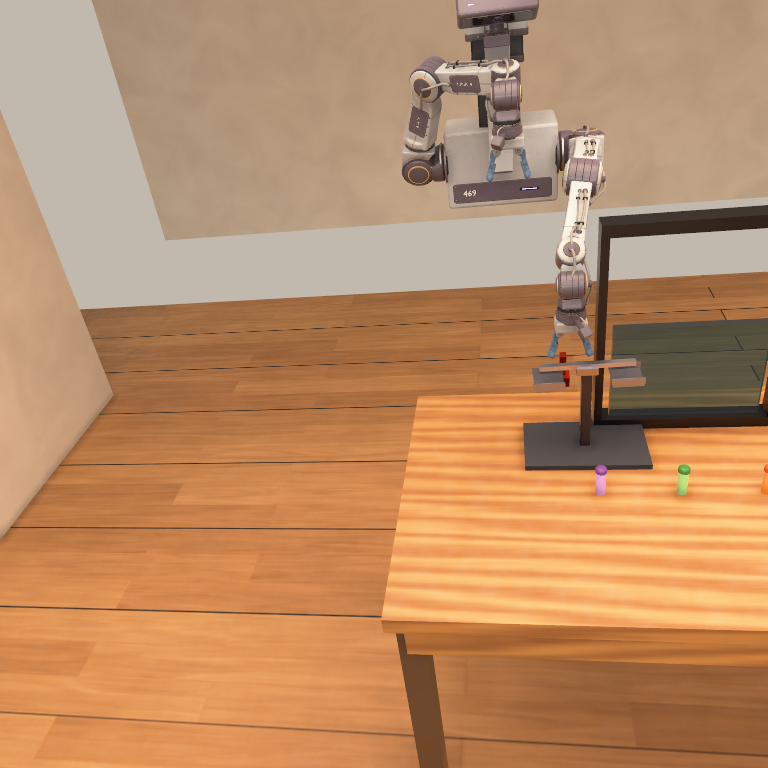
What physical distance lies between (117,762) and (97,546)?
100.5 centimetres

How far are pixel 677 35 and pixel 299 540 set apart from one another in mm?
4094

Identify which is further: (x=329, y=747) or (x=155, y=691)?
(x=155, y=691)

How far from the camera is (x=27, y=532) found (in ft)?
10.10

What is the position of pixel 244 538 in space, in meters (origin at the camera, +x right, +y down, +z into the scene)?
(-0.561, 0.621, 2.881)

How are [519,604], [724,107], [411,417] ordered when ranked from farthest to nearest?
[724,107] → [411,417] → [519,604]

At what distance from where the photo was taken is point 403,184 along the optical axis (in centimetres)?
545.6

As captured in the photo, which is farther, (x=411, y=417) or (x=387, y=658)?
(x=411, y=417)

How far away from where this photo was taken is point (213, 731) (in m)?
2.19

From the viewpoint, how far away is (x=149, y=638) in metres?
2.52

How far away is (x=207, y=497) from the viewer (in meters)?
3.12

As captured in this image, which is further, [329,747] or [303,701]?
[303,701]

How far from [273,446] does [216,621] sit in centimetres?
99.9

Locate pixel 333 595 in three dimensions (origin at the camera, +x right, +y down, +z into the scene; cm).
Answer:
(-18.2, 76.0, 257.7)

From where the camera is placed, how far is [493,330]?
4.03m

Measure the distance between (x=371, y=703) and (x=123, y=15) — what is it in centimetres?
491.5

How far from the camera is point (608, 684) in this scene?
2156mm

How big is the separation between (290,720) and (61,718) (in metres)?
0.76

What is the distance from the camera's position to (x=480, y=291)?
175.70 inches

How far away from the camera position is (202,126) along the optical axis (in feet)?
17.76

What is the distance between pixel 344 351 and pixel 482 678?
219.1 centimetres

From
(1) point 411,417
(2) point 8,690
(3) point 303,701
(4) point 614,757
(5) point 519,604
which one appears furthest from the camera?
(1) point 411,417

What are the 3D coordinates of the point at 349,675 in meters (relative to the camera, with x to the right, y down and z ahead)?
(-0.110, 0.933, 2.294)
